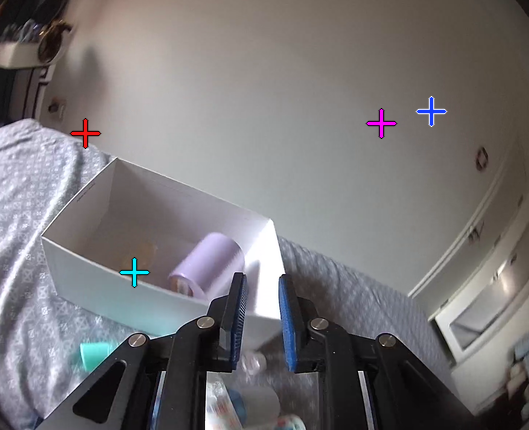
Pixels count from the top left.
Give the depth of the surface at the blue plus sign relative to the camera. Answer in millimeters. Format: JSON {"result_mm": 1026}
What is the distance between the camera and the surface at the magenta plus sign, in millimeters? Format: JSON {"result_mm": 1059}
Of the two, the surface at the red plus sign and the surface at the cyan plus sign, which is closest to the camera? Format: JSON {"result": "surface at the cyan plus sign"}
